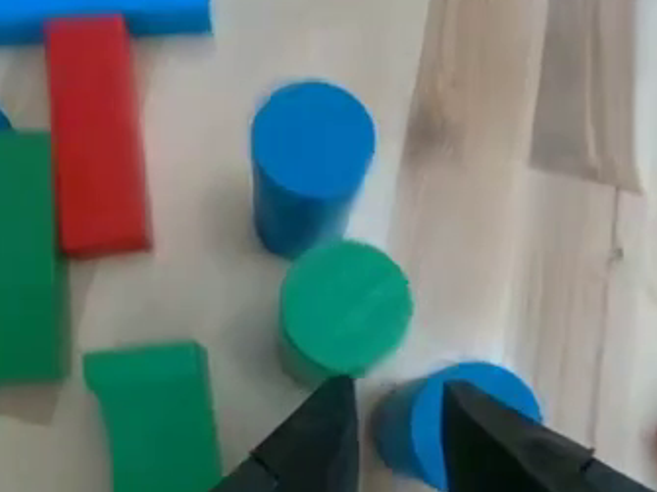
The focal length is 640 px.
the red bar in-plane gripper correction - 0.087 metres to the left, 0.036 metres up
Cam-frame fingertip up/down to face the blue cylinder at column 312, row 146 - up
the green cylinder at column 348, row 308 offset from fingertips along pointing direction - 0.037 metres
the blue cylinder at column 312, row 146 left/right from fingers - 0.019 metres to the left
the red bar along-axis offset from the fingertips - 0.100 metres
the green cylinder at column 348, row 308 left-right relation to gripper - left
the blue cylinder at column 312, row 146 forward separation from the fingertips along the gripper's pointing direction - 0.055 metres
